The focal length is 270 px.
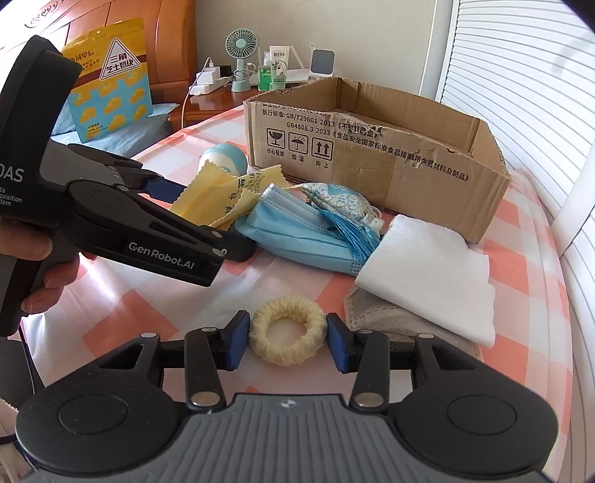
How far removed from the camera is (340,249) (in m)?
0.187

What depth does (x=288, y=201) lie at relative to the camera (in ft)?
0.612

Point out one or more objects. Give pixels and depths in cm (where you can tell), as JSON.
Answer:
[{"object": "folded white cloth", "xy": [428, 275], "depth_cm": 16.2}, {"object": "yellow snack bag", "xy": [108, 82], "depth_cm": 50.6}, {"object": "yellow cloth", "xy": [219, 193], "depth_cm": 18.8}, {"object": "open cardboard box", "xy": [376, 156], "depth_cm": 21.3}, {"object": "tassel", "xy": [354, 234], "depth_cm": 19.2}, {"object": "cream fuzzy hair tie", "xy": [286, 334]}]

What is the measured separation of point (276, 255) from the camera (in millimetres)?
206

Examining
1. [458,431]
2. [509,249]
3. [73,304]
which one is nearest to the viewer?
[458,431]

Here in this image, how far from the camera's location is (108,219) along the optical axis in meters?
0.095

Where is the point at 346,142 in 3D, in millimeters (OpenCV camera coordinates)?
(50, -95, 219)

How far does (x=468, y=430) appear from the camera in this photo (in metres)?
0.039

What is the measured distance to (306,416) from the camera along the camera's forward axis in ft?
0.165

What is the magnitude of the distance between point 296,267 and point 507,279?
189 millimetres

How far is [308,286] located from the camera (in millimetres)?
187

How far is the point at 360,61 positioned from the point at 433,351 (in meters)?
1.028

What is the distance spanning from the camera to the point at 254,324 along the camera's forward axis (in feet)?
0.470

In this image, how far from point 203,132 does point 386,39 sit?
809mm

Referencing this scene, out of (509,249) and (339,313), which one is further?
(509,249)

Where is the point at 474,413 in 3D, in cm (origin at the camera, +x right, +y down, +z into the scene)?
(4.1, 3.5, 4.3)

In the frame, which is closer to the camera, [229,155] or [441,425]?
[441,425]

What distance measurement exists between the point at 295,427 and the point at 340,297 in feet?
0.458
